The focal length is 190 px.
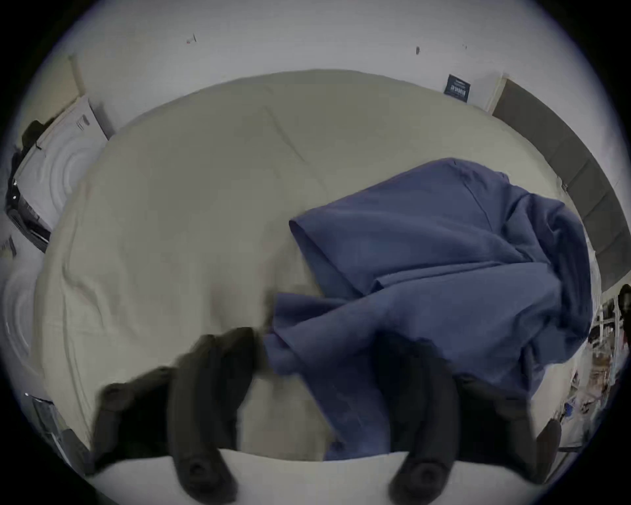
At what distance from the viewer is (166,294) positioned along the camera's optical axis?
0.131m

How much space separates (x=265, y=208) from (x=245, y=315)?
0.107 metres

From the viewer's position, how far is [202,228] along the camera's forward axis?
16.7 cm

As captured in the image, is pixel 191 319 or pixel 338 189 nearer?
pixel 191 319

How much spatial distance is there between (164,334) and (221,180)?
0.618ft

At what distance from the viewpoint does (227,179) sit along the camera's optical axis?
210mm

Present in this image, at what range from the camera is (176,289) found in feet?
0.441

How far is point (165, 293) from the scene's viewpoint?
0.131m

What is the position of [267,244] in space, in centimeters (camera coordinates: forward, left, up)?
(16.3, 4.4, 0.8)

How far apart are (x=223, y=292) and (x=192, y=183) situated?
0.566 feet

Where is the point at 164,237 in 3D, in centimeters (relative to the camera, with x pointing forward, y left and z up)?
(16.0, 16.4, 1.8)

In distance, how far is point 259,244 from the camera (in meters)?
0.162

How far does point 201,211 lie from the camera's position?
0.588 ft

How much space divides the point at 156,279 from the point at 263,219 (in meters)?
0.125

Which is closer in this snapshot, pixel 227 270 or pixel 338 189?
pixel 227 270

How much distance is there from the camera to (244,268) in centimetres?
15.0

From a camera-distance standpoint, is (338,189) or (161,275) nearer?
(161,275)

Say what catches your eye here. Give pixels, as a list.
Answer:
- shirt [427, 266]
